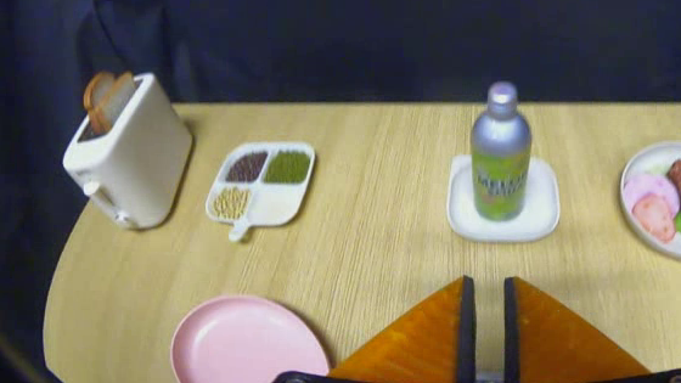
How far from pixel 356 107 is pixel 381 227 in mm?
272

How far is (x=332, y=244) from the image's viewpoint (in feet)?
1.586

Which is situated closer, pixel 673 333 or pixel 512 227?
pixel 673 333

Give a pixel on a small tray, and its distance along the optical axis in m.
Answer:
(541,221), 0.409 m

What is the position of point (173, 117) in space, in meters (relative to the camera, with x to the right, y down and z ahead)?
(-0.289, -0.120, 0.619)

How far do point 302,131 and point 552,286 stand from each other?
0.452 metres

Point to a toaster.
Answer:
[129,161]

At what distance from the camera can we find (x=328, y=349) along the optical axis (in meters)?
0.397

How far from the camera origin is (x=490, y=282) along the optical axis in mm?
390

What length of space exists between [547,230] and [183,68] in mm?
930

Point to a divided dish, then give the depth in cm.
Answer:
(263, 181), 56.5 cm

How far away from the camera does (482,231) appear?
429mm

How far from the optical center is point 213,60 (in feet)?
2.808

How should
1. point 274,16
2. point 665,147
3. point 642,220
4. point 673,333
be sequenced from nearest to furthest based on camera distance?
point 673,333, point 642,220, point 665,147, point 274,16

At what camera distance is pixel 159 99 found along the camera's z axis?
579 millimetres

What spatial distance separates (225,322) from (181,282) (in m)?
0.106

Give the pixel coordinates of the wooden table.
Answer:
(384, 252)

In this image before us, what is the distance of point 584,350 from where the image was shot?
0.274 ft

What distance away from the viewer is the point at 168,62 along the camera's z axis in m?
0.952

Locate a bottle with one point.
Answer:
[501, 152]

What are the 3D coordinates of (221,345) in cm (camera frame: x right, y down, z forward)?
(-15.4, 20.4, 41.8)

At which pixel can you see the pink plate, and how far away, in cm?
[238, 355], 40.8 cm

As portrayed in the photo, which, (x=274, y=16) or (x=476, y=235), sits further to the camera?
(x=274, y=16)
